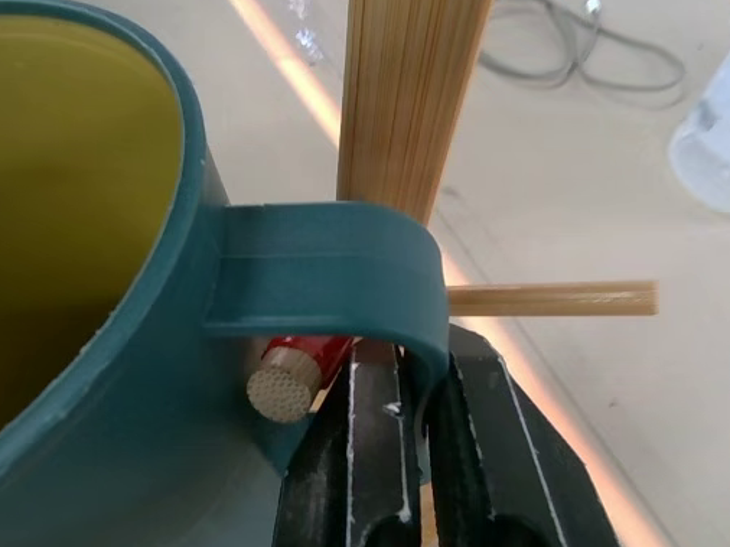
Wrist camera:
**Find the depth of the red-tipped peg seen at 289,375.**
78 mm.

**Which one is closer to the lens, point 299,318 or point 445,123, in this image?**
Point 299,318.

**Which one is more distant from the lens: point 358,158 or point 207,181?**
Point 358,158.

**Does point 628,536 or point 188,198 sit farther from the camera?**
Point 628,536.

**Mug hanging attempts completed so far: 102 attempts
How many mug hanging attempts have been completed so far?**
102 attempts

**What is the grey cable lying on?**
the pale floor-like surface

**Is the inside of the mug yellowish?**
yes

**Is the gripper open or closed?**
closed on the handle

